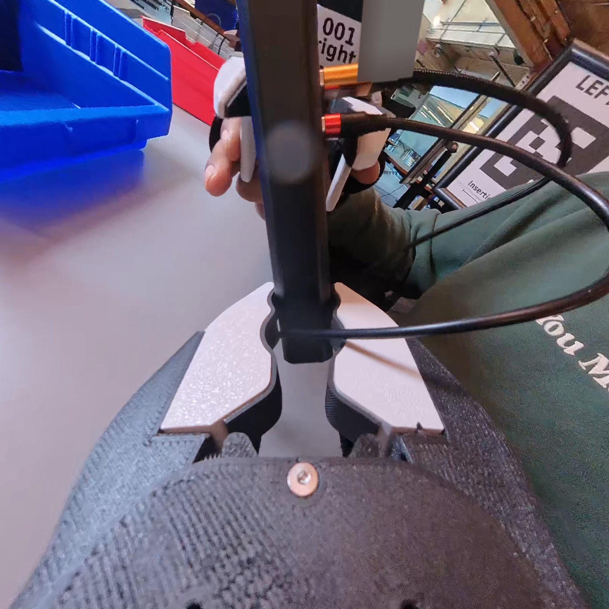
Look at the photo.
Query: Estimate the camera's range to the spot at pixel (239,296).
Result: 232 mm.
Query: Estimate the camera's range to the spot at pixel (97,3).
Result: 239 mm.
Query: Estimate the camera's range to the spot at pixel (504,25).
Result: 3814 mm.
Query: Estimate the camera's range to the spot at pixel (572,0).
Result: 3465 mm.
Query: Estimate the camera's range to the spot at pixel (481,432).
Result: 62 mm.
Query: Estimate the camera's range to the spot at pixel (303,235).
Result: 91 mm.
